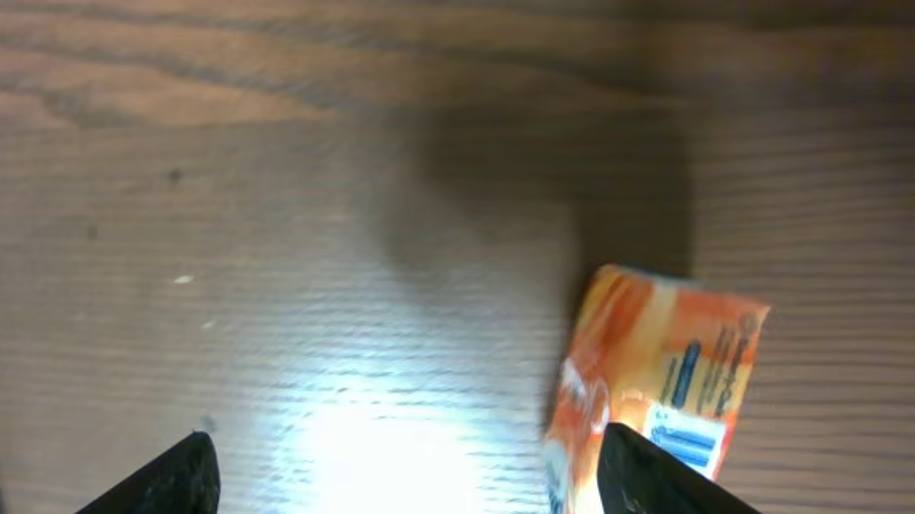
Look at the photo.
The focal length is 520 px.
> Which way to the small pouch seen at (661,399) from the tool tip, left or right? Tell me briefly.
The small pouch seen at (661,399)? right.
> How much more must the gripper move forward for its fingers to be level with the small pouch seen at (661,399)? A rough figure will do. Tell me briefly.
2 cm forward.
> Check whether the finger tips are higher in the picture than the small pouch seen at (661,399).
No.
